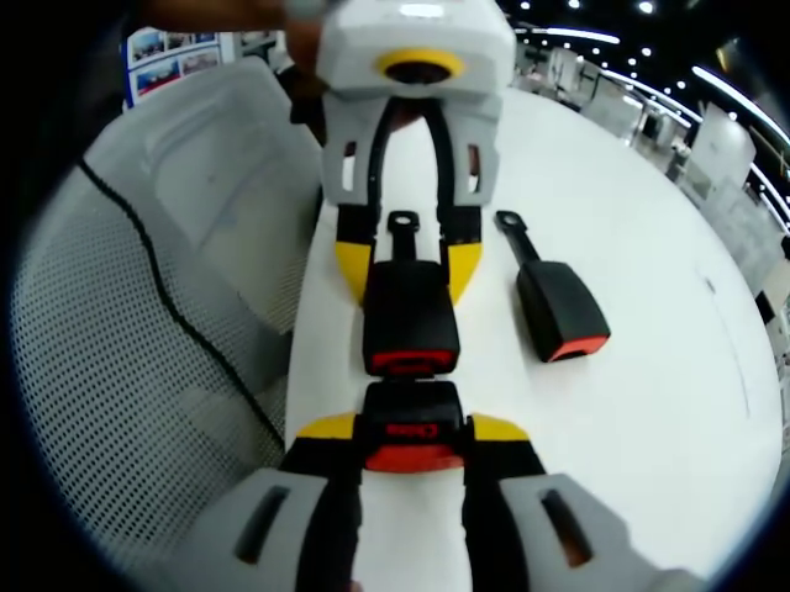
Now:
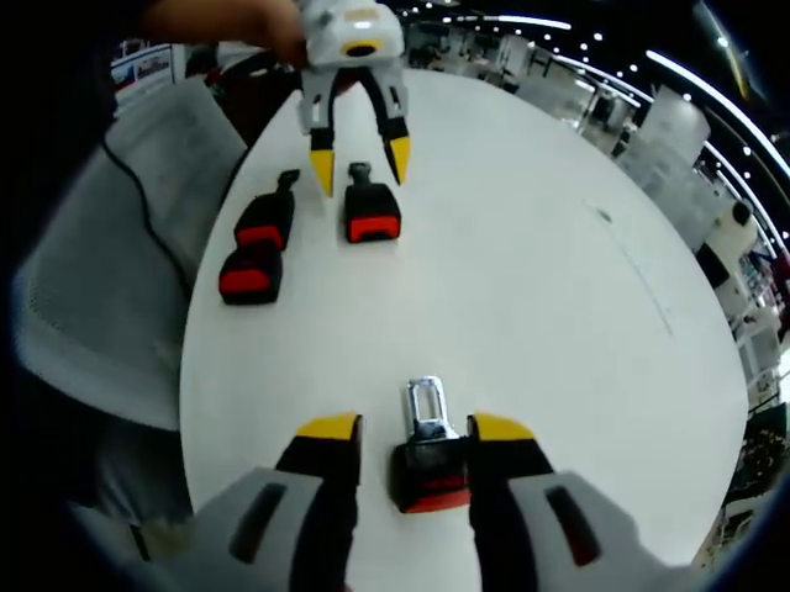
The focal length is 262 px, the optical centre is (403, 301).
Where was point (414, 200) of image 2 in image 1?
hidden
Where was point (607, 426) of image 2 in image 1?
out of view
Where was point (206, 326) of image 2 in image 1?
hidden
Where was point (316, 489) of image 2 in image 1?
on the gripper
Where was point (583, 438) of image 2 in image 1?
out of view
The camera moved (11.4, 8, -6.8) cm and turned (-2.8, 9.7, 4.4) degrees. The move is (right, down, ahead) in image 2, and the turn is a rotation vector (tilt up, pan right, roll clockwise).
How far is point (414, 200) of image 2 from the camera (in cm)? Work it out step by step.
Same point in image 1: hidden, so can't triangulate
Depth: about 28.4 cm
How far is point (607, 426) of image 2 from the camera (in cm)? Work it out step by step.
Same point in image 1: out of view, so can't triangulate
Depth: about 16.5 cm
